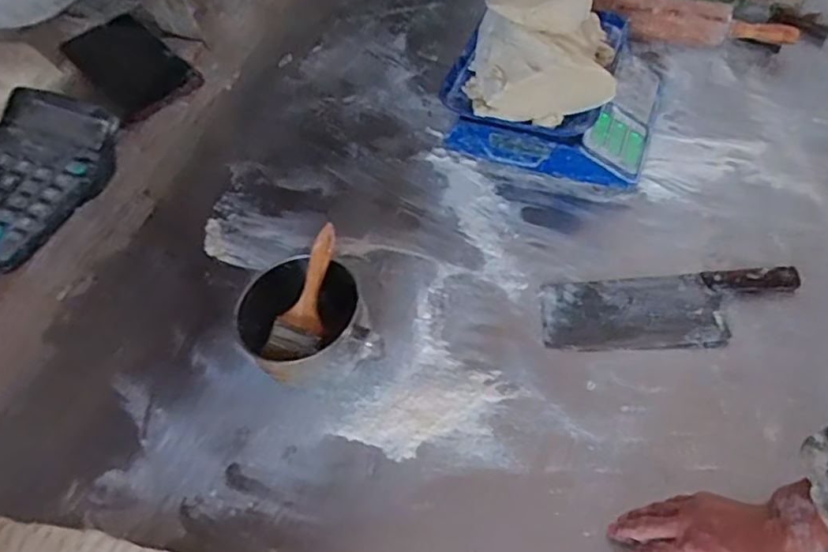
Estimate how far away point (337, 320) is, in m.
0.723
